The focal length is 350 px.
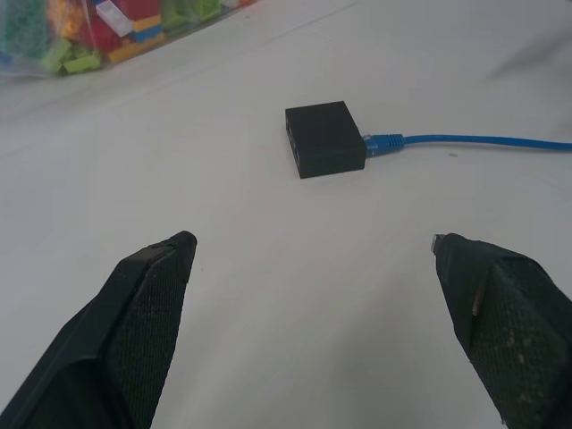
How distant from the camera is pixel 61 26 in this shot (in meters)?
0.32

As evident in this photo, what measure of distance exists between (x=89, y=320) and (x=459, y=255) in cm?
8.1

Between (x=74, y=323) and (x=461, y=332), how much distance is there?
0.276 ft

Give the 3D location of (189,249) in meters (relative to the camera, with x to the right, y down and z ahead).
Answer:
(-0.028, 0.010, 0.101)

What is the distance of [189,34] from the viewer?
394 millimetres

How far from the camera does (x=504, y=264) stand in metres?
0.07

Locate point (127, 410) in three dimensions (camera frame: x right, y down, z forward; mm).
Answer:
(-28, 35, 62)

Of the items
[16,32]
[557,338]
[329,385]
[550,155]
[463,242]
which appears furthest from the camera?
[16,32]

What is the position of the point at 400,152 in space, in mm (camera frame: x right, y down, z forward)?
(78, -44, 240)

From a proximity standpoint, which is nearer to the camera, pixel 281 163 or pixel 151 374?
pixel 151 374

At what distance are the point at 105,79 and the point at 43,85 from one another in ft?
0.20

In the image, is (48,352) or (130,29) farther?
(130,29)

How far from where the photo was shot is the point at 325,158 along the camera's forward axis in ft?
0.72

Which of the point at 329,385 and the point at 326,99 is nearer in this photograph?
the point at 329,385

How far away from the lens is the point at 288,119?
0.24 meters

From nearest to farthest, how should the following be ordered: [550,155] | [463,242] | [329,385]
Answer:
[463,242], [329,385], [550,155]

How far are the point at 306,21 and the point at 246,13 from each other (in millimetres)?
79

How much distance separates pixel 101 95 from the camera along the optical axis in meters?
0.32

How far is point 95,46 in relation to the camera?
34.6 centimetres

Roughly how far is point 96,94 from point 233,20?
0.19m

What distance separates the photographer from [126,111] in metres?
0.30

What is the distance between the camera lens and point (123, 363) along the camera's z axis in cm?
6.1

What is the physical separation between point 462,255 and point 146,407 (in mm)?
77
